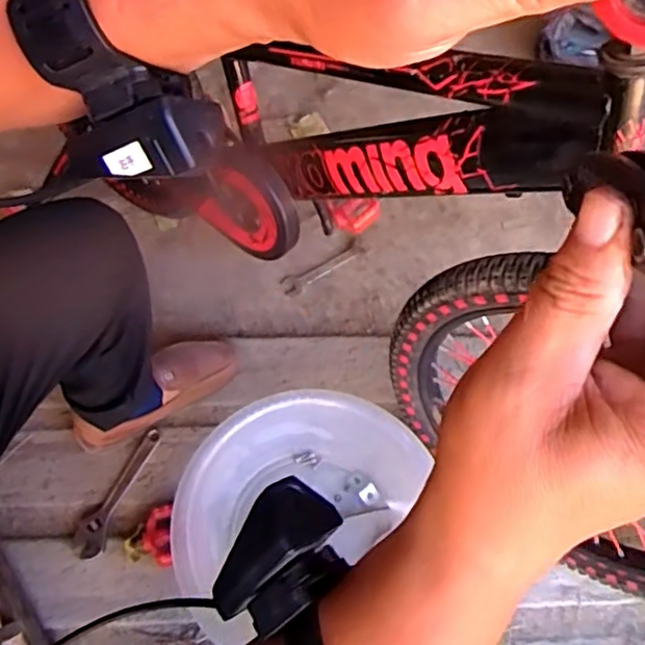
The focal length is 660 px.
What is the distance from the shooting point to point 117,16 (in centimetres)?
23.7

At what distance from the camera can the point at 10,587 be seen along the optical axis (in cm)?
83.0

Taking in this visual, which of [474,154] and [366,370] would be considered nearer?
[474,154]

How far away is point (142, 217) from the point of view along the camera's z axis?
115.3 centimetres

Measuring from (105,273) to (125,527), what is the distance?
42.0 centimetres

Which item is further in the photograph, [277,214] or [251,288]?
[251,288]

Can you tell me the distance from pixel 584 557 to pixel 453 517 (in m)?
0.729

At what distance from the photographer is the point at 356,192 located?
0.717 metres

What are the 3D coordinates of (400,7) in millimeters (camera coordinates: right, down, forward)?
(21, -86, 179)

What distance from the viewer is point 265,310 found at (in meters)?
1.109

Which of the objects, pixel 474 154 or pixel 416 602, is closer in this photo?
pixel 416 602

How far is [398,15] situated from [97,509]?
85.9cm

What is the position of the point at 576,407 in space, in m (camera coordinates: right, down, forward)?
(0.074, 0.025, 0.192)

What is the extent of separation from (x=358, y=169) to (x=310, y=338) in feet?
1.369

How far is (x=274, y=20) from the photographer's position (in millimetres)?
218

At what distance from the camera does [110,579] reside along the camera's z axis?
849 mm

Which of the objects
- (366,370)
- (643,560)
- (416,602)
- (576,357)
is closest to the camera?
(576,357)

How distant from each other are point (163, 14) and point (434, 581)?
218 millimetres

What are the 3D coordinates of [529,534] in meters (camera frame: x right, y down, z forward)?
(0.065, 0.067, 0.207)

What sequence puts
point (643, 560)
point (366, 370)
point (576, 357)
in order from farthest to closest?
1. point (366, 370)
2. point (643, 560)
3. point (576, 357)

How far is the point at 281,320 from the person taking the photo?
1094mm

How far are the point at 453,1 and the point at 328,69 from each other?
0.477 meters

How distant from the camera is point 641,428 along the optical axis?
0.182m
